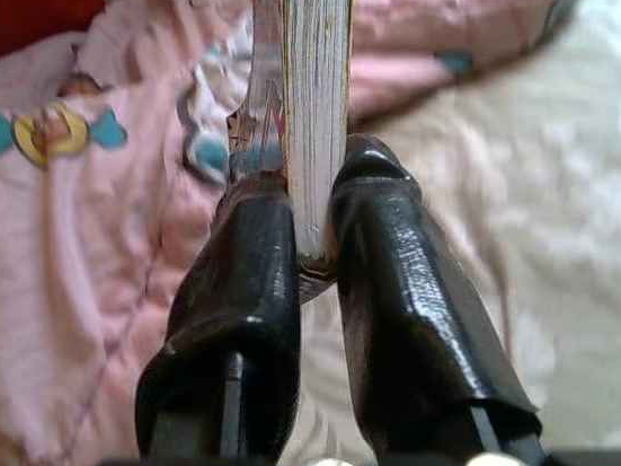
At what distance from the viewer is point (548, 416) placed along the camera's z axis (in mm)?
287

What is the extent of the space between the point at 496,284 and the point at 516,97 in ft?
0.713

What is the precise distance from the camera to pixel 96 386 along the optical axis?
1.012ft

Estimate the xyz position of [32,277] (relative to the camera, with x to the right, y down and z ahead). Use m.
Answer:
(-0.210, 0.033, 0.331)

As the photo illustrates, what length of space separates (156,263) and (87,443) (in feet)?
0.440

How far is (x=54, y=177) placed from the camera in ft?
1.193

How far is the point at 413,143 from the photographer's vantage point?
1.428 ft

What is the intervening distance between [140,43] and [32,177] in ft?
0.958

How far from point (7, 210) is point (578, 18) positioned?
2.002 feet

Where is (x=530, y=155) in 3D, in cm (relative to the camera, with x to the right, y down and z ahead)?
(19.7, -7.0, 40.9)

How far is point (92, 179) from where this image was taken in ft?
1.212

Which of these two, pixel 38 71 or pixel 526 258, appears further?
pixel 38 71

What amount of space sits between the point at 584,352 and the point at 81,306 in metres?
0.356

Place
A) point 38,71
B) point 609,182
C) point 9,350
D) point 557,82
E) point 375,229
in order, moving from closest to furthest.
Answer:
1. point 375,229
2. point 9,350
3. point 609,182
4. point 557,82
5. point 38,71

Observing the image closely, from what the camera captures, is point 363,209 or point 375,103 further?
point 375,103

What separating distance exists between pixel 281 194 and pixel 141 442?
0.150 feet

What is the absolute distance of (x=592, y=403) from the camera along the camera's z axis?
0.287 metres

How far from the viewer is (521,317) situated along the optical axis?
0.325 meters

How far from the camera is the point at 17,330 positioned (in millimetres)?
315

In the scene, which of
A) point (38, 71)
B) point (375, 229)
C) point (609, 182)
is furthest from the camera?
point (38, 71)

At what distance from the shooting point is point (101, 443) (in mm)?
296

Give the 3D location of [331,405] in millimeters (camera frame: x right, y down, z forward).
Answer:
(14, 117, 304)

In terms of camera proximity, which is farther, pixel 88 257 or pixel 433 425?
pixel 88 257
